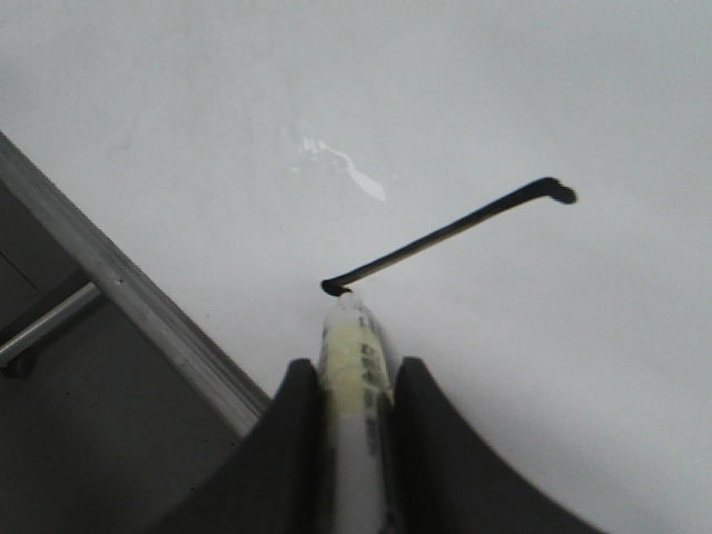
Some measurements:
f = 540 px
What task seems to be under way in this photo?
A gripper seems to be drawing on a whiteboard with a marker.
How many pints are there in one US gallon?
Eight pints
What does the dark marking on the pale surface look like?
It is a slanted black line with a small hook at its upper right end.
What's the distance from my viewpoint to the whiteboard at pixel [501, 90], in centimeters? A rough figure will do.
16 cm.
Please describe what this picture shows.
A pale, marker-like object held between dark gripper fingers touches a white board with a metal edge, at one end of a black line.
